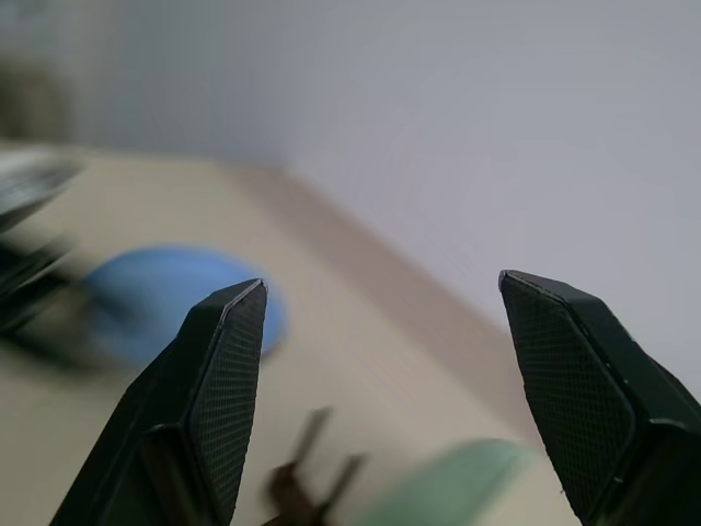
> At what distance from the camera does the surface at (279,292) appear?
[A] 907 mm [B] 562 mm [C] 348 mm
[B] 562 mm
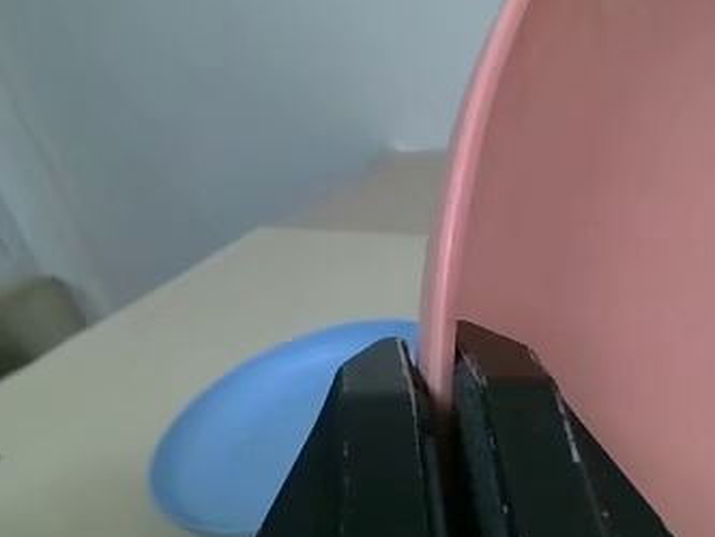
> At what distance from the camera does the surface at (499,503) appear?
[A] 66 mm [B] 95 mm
[A] 66 mm
